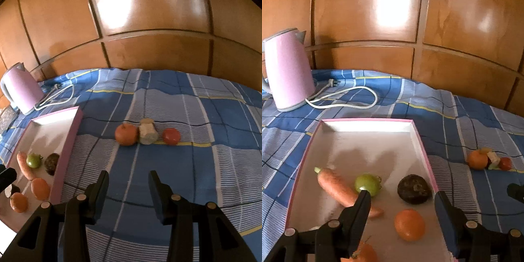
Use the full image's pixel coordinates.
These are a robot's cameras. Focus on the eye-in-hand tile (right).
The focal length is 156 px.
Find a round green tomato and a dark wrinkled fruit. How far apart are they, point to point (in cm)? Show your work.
Round green tomato: pixel (367, 184), depth ~ 18.8 cm
Dark wrinkled fruit: pixel (414, 189), depth ~ 19.5 cm
Offset in the image plane ~ 5.9 cm
Depth offset = 19.5 - 18.8 = 0.7 cm
Total distance = sqrt(offset in the image plane**2 + depth offset**2) = sqrt(5.9**2 + 0.7**2) = 5.9 cm
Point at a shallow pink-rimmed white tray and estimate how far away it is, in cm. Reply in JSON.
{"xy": [421, 146], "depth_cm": 25.4}
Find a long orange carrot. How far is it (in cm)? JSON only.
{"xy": [339, 187], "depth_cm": 17.8}
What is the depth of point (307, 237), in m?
0.064
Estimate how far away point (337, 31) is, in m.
0.371
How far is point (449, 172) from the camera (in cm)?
24.7
